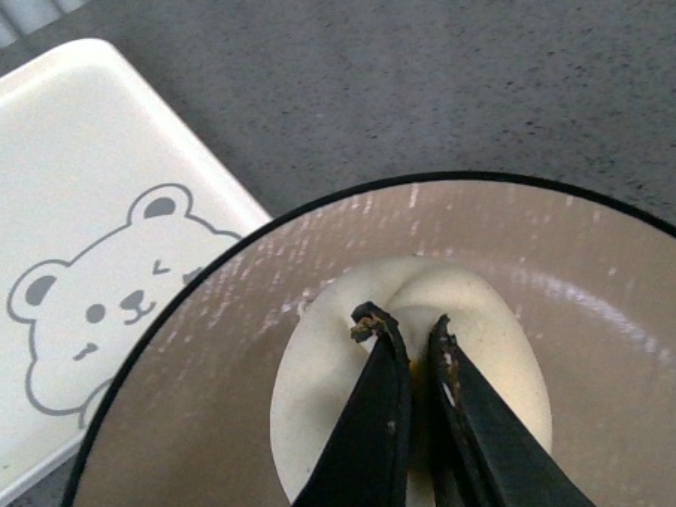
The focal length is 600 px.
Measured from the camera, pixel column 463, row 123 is 0.287 meters away.
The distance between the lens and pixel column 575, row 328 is 0.185 meters.
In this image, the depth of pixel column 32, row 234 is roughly 0.313 meters.
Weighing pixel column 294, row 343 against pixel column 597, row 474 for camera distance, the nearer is pixel column 294, row 343.
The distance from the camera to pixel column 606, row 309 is 0.181 meters.
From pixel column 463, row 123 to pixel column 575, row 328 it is 0.135 meters.
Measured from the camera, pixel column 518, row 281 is 0.193 meters away.
